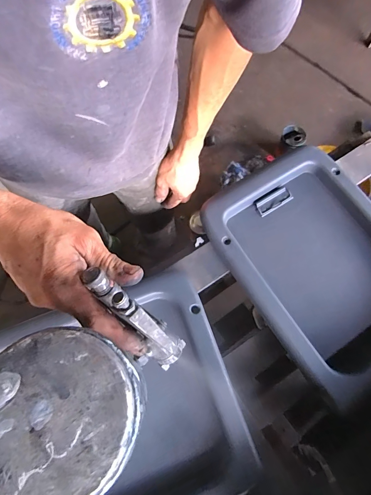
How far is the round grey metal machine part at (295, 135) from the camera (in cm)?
134.7
